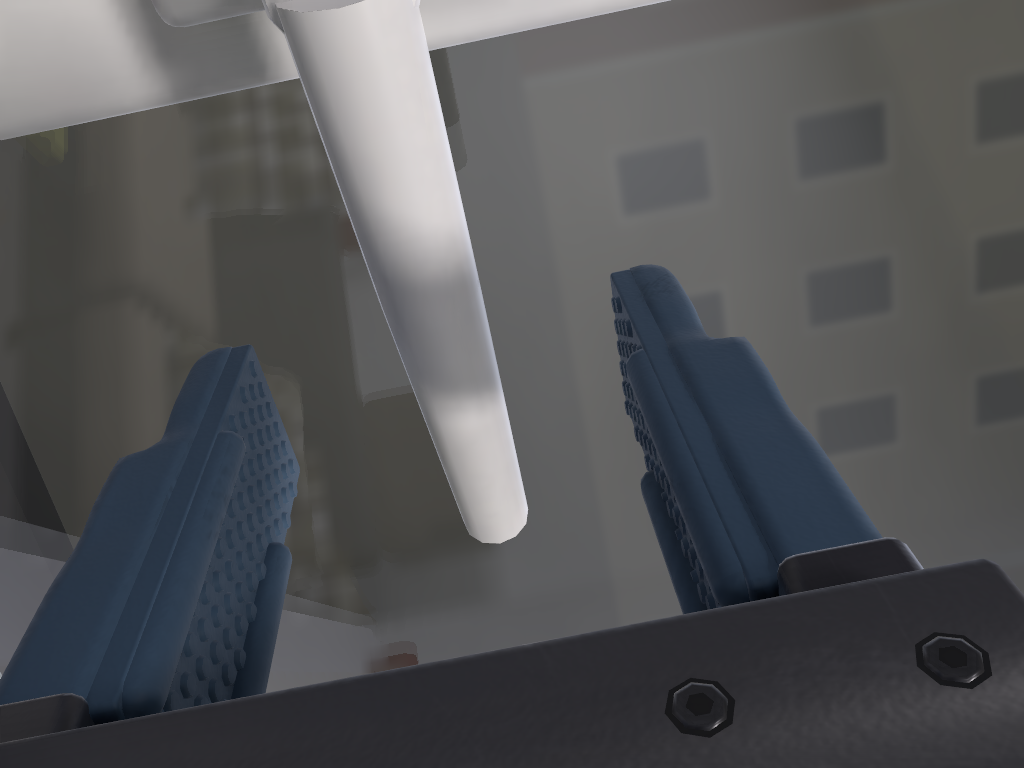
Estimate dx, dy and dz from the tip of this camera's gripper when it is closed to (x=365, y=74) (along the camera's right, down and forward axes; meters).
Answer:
(-0.007, -0.037, -0.046)

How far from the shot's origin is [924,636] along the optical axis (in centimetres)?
6.1

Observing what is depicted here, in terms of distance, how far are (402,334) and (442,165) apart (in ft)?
0.102

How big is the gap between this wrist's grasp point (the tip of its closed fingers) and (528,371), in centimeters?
208.8

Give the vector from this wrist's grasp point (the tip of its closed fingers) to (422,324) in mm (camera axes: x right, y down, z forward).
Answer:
(-3, -8, -16)

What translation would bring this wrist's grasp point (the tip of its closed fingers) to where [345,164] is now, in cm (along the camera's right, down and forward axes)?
(-1.1, -2.9, -3.5)

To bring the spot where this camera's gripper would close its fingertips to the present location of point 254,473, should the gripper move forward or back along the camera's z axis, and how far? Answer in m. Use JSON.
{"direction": "back", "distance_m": 0.020}

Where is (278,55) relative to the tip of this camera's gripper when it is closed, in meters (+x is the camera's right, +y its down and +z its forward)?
(-0.031, -0.058, 0.002)

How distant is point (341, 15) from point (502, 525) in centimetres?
11.3

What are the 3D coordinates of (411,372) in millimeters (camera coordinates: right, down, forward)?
(-18, -2, 149)

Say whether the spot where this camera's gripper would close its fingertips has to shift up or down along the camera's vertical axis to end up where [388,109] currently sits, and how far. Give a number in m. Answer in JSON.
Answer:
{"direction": "up", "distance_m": 0.034}

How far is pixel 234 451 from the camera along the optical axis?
0.396 feet

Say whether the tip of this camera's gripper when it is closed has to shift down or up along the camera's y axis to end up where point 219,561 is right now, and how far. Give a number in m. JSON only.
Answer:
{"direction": "down", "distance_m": 0.025}

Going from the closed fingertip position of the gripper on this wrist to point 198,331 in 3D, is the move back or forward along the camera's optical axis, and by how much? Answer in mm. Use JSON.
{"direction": "forward", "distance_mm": 2005}

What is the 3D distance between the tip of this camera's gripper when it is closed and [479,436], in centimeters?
1.5

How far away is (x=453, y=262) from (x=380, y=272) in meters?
0.011

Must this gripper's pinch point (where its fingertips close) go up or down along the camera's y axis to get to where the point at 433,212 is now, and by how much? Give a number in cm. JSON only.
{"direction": "up", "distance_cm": 2.3}

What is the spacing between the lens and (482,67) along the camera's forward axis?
197.4 cm

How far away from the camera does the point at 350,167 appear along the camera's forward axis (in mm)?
117

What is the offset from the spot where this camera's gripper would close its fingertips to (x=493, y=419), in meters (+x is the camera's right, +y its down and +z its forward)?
(0.008, 0.008, 0.007)
